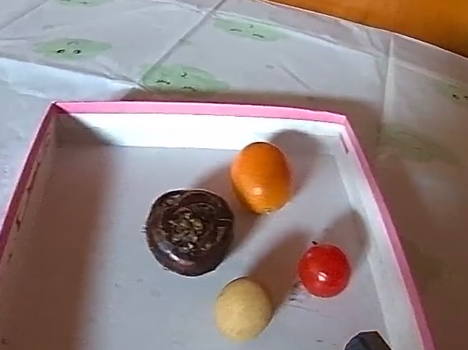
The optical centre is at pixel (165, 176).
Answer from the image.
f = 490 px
(1) so where's the pale yellow ball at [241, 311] relative to the camera? x, y, z please, in cm, axes x forward, y left, z up.
Solution: (19.5, -3.1, -4.7)
